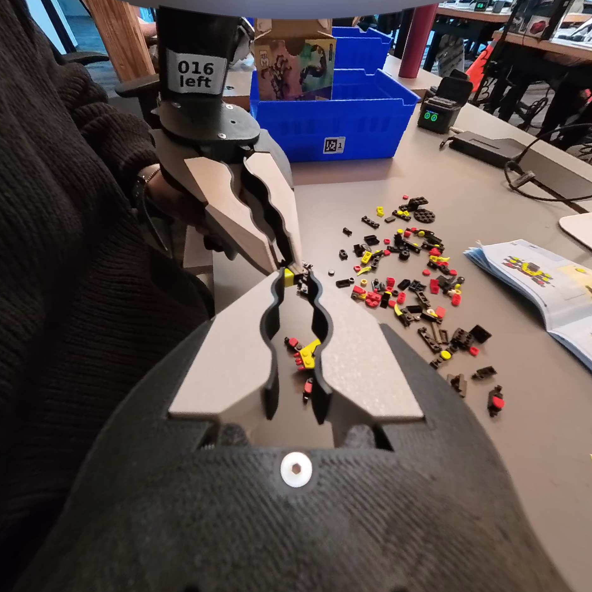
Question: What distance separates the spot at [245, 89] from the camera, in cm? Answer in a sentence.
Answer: The spot at [245, 89] sits 68.3 cm from the camera.

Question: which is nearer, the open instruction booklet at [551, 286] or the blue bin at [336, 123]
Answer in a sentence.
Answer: Checking the open instruction booklet at [551, 286] against the blue bin at [336, 123], the one with less depth is the open instruction booklet.

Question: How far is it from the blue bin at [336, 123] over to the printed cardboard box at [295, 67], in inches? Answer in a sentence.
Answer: The blue bin at [336, 123] and the printed cardboard box at [295, 67] sit about 4.9 in from each other.

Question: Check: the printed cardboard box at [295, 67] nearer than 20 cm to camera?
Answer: No.

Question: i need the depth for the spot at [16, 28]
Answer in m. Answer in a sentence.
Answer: The camera sees the spot at [16, 28] at a depth of 0.152 m.

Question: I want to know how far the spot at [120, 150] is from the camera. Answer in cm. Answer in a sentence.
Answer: In camera coordinates, the spot at [120, 150] has a depth of 25.3 cm.

